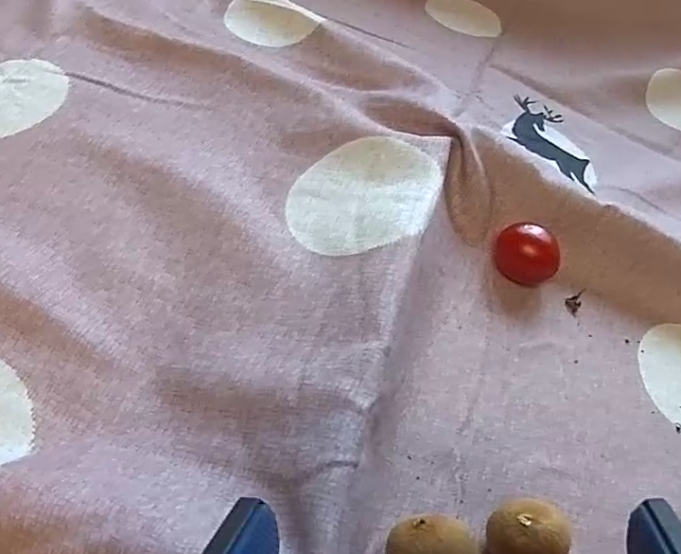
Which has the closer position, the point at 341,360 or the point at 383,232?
the point at 341,360

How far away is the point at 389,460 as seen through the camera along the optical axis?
0.597ft

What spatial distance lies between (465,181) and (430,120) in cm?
3.6

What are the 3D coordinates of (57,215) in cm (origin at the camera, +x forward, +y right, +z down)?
(21.4, -11.5, -2.7)

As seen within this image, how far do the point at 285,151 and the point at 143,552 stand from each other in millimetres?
186

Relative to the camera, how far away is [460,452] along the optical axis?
0.19 metres

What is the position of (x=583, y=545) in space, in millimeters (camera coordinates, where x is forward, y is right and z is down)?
(175, 83, 94)

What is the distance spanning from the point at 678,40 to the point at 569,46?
116 mm

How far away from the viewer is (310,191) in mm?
244

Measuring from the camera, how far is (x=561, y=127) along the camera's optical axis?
1.214 feet

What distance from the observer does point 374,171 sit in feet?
0.81

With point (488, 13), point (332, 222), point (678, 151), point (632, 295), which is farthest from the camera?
point (488, 13)

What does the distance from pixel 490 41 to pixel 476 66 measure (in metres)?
0.06

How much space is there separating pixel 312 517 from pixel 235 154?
0.566ft

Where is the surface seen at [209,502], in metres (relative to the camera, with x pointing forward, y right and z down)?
(0.144, -0.037, 0.058)

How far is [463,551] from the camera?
146mm

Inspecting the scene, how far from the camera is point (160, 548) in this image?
0.406 ft

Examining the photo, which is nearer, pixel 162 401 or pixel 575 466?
pixel 162 401

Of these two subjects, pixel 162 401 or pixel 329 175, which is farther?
pixel 329 175

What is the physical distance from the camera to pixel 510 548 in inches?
6.03

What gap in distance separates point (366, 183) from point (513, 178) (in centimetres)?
7.5

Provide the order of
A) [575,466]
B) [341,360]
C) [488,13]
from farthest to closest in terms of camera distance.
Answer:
[488,13] → [575,466] → [341,360]

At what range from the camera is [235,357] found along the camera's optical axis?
0.604ft
